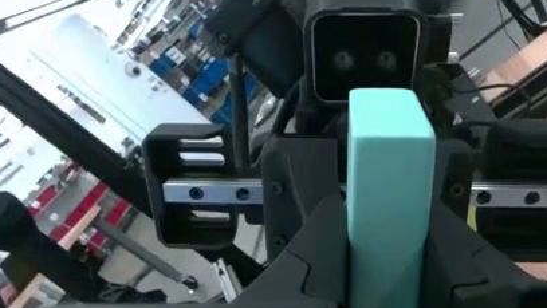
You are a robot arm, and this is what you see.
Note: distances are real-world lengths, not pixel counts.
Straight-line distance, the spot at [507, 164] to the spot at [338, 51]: 3.3 in.
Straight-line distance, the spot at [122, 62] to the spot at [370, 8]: 172.0 in.
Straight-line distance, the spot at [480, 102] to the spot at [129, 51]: 164.9 in.
